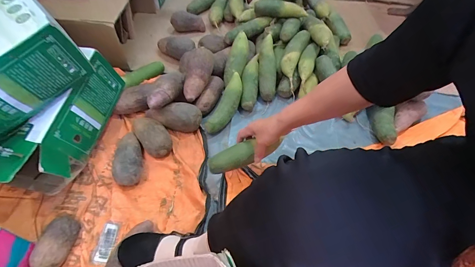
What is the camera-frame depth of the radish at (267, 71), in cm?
85.0
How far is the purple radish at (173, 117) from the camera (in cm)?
75.8
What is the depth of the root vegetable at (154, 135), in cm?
73.3
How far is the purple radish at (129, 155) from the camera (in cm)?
69.4
